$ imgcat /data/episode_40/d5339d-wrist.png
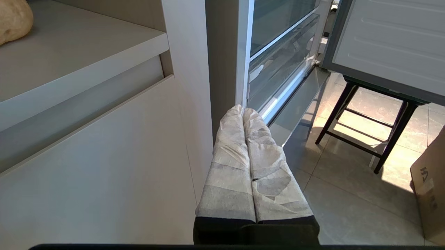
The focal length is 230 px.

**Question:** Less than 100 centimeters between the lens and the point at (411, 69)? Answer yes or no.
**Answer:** yes

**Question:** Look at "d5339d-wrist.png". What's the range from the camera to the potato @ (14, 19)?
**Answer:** 21.9 centimeters

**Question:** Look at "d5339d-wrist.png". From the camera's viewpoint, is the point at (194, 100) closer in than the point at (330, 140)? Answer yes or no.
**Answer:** yes

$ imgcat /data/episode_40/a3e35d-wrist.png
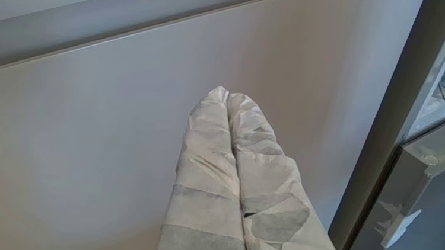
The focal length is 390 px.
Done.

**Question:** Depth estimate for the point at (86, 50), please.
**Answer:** 26.0 centimeters

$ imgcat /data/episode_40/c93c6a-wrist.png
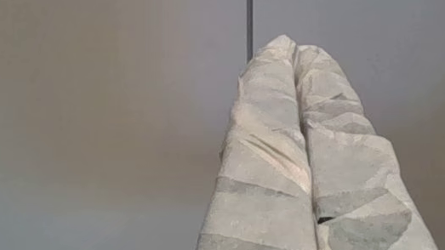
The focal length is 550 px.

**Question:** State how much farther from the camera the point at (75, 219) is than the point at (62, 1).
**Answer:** 17.9 centimeters

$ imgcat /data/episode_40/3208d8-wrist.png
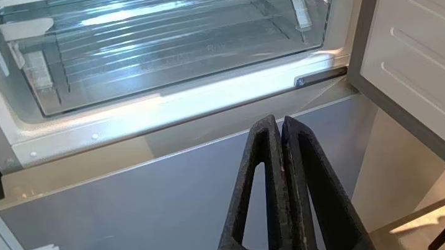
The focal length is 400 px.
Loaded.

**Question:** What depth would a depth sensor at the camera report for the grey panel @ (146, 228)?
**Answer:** 63.1 centimeters

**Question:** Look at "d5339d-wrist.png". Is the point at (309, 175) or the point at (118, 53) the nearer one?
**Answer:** the point at (118, 53)

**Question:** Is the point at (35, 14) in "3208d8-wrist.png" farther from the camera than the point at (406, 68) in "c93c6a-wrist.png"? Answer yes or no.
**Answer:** yes

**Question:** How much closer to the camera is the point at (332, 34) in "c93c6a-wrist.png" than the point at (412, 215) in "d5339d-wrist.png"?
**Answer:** 82.4 centimeters

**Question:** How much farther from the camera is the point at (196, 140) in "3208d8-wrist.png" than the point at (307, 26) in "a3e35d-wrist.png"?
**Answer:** 20.8 centimeters

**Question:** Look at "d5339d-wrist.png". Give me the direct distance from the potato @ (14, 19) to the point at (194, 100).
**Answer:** 22.3 centimeters

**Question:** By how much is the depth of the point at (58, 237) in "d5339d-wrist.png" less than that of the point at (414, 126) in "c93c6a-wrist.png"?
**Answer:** 19.9 centimeters

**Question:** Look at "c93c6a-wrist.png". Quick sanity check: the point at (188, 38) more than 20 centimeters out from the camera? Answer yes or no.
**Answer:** yes

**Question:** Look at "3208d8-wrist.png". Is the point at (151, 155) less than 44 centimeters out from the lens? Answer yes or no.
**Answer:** no

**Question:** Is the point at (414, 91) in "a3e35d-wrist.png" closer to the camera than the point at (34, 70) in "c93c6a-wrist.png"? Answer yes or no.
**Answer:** no

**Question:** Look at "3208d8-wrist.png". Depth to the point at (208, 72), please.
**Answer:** 59.9 centimeters

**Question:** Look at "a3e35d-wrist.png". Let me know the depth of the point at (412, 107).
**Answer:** 58.0 centimeters

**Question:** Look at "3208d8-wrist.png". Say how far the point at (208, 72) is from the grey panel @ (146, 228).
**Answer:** 26.4 centimeters

